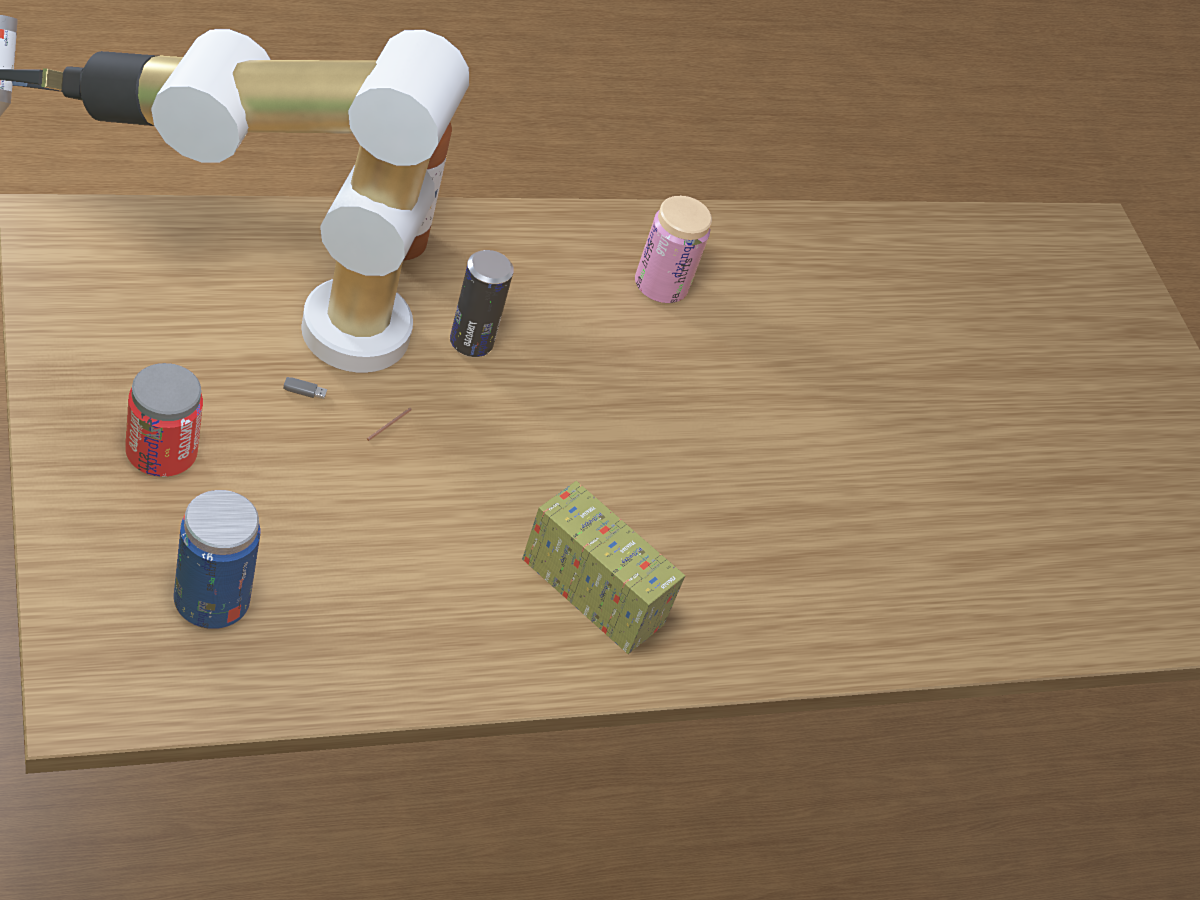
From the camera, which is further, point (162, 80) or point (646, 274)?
point (646, 274)

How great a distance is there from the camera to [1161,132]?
14.479ft

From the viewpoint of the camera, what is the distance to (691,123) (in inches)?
159.64

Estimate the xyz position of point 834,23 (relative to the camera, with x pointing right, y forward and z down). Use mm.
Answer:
(532, 4398, -967)

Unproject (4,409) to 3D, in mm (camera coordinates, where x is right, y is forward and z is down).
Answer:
(-977, 3183, -66)

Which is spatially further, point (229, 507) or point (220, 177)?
point (220, 177)

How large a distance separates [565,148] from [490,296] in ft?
5.762

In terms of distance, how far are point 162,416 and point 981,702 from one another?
1718 mm

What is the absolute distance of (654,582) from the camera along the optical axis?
2021 millimetres

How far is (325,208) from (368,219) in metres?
0.348

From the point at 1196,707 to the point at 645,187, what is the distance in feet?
4.777

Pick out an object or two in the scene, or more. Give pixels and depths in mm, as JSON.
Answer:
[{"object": "can", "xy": [481, 303], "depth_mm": 2221}]

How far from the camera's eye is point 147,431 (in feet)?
6.634

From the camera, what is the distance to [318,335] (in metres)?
2.217

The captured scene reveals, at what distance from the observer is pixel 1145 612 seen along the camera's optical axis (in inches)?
89.66

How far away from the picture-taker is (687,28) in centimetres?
426.2

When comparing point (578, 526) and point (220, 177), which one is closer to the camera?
point (578, 526)

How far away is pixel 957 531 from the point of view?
7.521 feet
